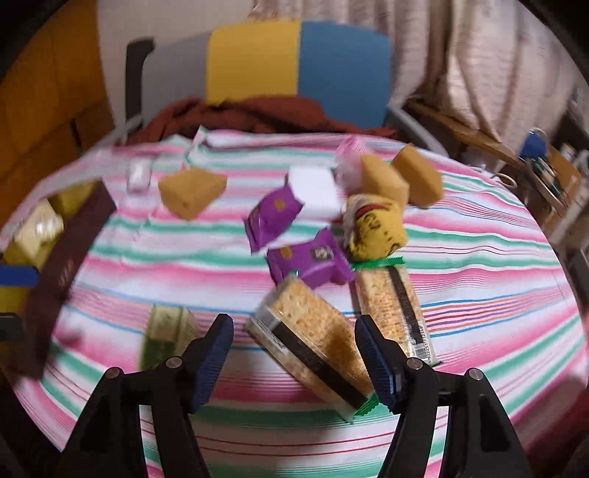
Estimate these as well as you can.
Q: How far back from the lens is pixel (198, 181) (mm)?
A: ~241 mm
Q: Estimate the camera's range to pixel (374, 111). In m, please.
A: ~0.74 m
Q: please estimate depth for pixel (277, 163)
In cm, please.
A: ~32 cm
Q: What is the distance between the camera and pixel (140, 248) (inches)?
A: ~8 in
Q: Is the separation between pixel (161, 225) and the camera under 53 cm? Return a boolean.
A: True
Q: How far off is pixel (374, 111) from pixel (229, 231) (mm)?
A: ~853 mm
